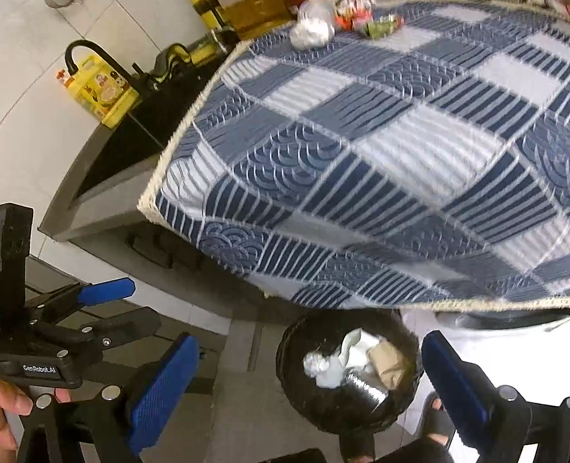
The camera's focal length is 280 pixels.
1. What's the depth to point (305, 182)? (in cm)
Roughly 19.4 cm.
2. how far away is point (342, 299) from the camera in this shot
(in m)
Roughly 0.389 m.
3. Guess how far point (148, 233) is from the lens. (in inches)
Roughly 17.3 in.
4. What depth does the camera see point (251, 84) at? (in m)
Roughly 0.312 m.
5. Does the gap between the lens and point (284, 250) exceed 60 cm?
Nope.
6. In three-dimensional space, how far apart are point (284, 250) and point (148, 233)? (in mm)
Roughly 270 mm.
